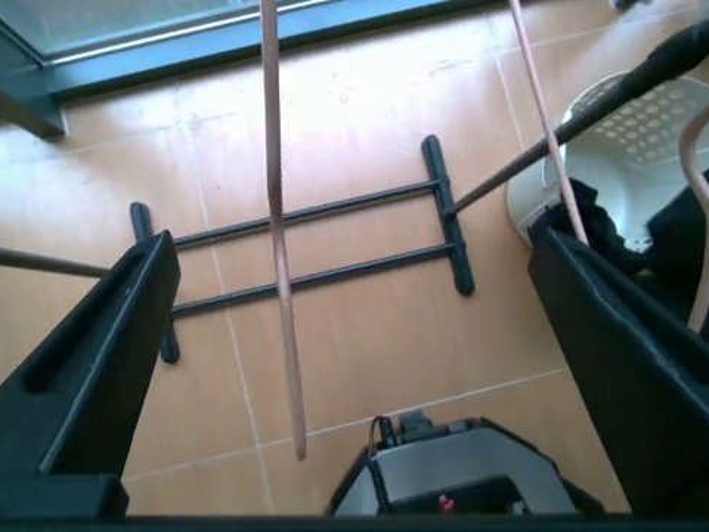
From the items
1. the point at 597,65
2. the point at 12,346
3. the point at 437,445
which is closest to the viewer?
the point at 437,445

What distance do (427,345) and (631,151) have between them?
26.22 inches

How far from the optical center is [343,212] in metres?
1.202

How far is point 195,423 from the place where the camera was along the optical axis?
113.6 cm

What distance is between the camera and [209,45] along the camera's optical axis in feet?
3.730

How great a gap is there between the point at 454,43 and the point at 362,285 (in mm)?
663

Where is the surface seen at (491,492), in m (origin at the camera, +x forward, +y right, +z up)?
(0.930, 0.255, -0.429)

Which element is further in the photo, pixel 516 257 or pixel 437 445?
pixel 516 257

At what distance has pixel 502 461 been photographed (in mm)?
932

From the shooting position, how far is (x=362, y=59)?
4.029ft

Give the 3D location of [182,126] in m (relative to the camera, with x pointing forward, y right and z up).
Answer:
(1.183, -0.434, 0.351)

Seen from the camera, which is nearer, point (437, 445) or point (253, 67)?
point (437, 445)

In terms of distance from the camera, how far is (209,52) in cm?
113.4

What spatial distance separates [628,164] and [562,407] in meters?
0.611

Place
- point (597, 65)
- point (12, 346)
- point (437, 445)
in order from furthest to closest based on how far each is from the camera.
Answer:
1. point (597, 65)
2. point (12, 346)
3. point (437, 445)

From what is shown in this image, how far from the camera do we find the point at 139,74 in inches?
44.70

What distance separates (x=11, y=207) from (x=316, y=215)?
759 millimetres

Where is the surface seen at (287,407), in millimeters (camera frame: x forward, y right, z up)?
(1161, -166, -341)

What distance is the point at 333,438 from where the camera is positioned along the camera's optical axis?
3.830 ft

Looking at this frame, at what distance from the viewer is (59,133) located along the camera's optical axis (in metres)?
1.143

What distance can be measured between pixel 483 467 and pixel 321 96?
91.8 cm

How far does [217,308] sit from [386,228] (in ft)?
1.501

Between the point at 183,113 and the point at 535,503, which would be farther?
the point at 183,113
